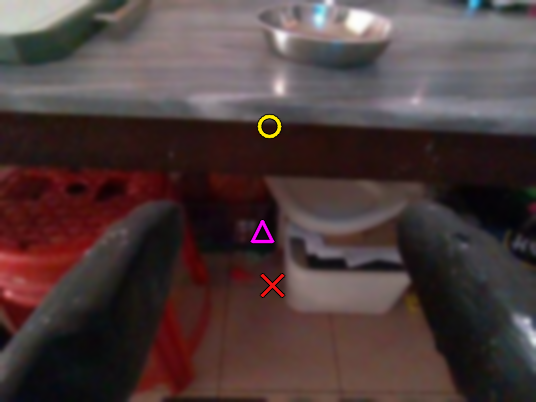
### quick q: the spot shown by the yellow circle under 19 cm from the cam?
nope

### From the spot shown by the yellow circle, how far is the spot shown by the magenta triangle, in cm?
74.1 cm

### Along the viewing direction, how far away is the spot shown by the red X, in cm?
93.8 cm

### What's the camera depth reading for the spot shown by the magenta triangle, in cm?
98.1 cm

